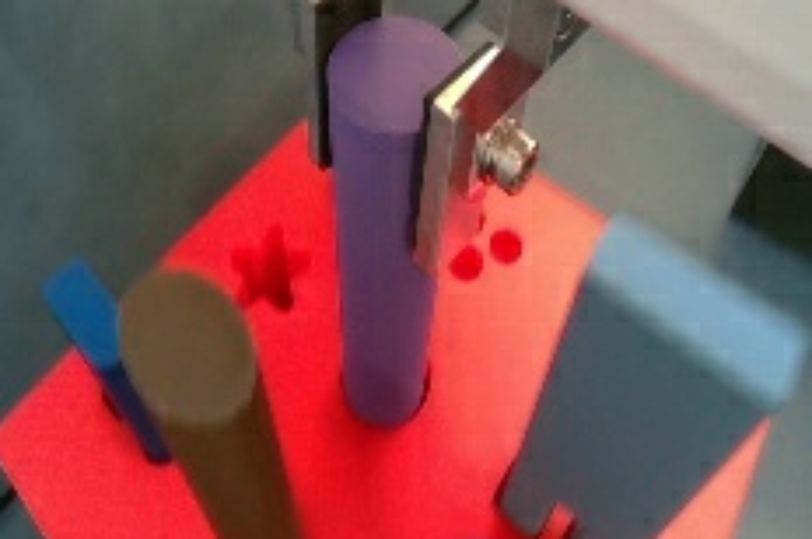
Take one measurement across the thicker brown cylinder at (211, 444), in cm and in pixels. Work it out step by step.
True size ≈ 2.1 cm
Edge pixels: (176, 462), (270, 415)
Size in the image = √((270 - 176)² + (462 - 415)²) = 105 px
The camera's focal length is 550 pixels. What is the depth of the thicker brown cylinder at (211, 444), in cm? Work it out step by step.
Distance = focal length × true size / size in the image = 550 × 2.1 / 105 = 11.0 cm
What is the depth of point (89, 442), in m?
0.212
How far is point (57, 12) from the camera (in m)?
0.263
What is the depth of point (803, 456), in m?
0.250
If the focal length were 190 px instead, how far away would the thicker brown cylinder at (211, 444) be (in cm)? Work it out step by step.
Distance = focal length × true size / size in the image = 190 × 2.1 / 105 = 3.8 cm
